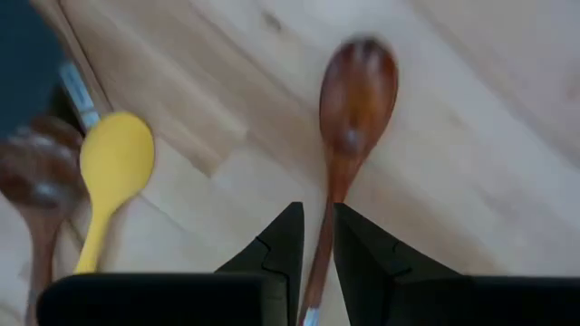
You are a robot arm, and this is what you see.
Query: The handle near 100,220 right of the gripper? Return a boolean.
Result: False
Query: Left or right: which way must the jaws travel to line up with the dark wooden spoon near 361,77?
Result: right
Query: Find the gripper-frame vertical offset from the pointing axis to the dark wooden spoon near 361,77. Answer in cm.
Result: 4.4 up
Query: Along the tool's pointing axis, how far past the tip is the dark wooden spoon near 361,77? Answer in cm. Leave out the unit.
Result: 6.4
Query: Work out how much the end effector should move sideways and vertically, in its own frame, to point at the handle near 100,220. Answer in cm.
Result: 14.2 left and 5.1 down
